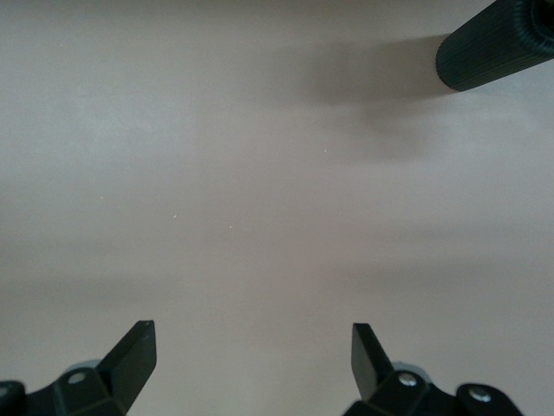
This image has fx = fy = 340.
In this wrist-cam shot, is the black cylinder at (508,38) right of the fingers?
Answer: Yes
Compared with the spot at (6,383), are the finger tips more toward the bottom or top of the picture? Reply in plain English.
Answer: The finger tips are nearer the top of the picture than the spot at (6,383).
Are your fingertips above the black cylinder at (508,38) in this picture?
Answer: No.
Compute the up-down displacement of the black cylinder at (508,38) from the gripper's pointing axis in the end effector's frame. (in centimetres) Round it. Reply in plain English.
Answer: In tool coordinates, the vertical delta from the gripper's pointing axis to the black cylinder at (508,38) is 23 centimeters up.
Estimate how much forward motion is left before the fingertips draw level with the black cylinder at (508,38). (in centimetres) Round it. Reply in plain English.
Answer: The forward distance from the fingertips along the approach axis to the black cylinder at (508,38) is 25 centimeters.
